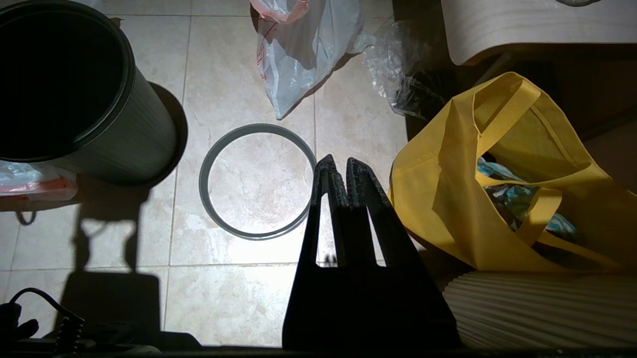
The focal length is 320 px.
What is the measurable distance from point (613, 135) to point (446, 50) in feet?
1.220

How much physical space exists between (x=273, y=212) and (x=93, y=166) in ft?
1.089

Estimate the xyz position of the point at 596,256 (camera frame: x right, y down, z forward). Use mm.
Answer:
(334, 92, 381)

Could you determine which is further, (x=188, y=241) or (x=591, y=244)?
(x=188, y=241)

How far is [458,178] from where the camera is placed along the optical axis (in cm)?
50.1

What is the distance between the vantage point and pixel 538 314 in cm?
35.3

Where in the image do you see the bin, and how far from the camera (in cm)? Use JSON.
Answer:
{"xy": [74, 89], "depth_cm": 61.7}

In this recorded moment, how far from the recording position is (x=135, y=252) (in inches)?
25.68

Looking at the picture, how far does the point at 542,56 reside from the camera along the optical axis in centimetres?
36.5

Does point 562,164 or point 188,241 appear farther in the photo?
point 188,241

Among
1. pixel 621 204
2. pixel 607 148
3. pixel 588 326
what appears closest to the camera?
pixel 588 326

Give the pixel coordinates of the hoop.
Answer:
(256, 181)

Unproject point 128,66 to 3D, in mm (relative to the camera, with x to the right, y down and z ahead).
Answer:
(-282, -168, 467)

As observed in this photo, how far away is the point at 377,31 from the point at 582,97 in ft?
1.579

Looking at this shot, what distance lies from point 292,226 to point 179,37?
0.538 m

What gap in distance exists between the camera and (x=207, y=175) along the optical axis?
69.6cm

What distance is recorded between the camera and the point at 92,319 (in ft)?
2.017

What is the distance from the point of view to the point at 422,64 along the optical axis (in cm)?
73.2

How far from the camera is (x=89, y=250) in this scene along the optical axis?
648 millimetres
